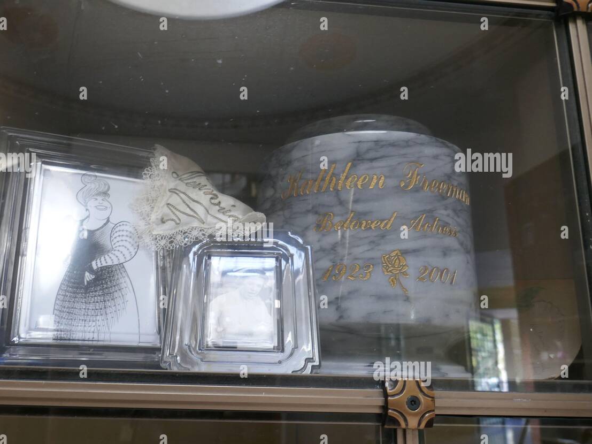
The marble urn appears at a camera distance of 598 millimetres.
The small photograph appears at a camera distance of 588 millimetres.
In the real scene, the white lace handkerchief at <184, 204> and the spot at <191, 192> are separated by 15 millimetres, point to point.
The range from the camera to the white lace handkerchief is 631 millimetres.
The framed line drawing at <66, 258> lies at roughly 611 millimetres from the camera.
The 3D distance between the small photograph at <242, 303> and the marble urn at <378, 226> comes to 136 millimetres.
Of the spot at <320, 423> and the spot at <191, 192>, the one nearer the lens is the spot at <320, 423>.
